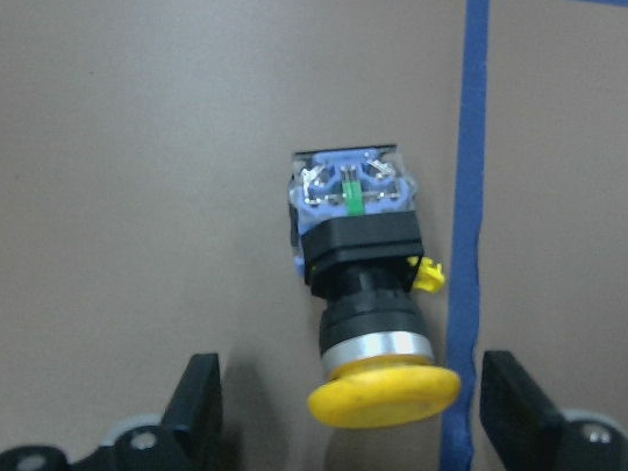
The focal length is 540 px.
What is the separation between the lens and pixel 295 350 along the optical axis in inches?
6.57

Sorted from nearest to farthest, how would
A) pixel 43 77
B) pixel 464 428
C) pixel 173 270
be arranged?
pixel 464 428, pixel 173 270, pixel 43 77

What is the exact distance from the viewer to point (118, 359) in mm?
165

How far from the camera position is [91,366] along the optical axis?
16.4cm

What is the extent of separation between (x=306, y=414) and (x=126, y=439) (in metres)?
0.061

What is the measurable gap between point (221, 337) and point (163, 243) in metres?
0.040

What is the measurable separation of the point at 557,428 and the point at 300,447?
71 mm

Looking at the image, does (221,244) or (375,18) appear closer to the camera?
(221,244)

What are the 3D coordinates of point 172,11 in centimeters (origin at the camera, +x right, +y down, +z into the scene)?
(-6.1, -9.7, 23.7)

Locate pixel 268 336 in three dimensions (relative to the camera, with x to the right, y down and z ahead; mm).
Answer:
(-14, 32, 169)

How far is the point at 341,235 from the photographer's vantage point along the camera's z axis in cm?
14.9

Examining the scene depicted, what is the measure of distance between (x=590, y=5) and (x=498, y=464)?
0.200 m

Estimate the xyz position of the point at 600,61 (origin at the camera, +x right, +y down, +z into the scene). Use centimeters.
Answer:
(11.8, -7.2, 22.5)

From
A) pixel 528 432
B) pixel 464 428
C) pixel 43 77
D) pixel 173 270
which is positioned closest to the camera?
pixel 528 432

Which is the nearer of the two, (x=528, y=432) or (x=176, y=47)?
(x=528, y=432)

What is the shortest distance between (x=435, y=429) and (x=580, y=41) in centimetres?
17.4

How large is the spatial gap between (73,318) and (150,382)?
34 millimetres

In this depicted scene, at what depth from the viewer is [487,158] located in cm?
20.1

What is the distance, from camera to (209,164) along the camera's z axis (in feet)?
0.654

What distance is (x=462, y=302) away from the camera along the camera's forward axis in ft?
0.572

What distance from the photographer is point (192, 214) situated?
0.189 metres

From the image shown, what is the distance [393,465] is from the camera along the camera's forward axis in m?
0.151

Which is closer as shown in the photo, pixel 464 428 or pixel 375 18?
pixel 464 428
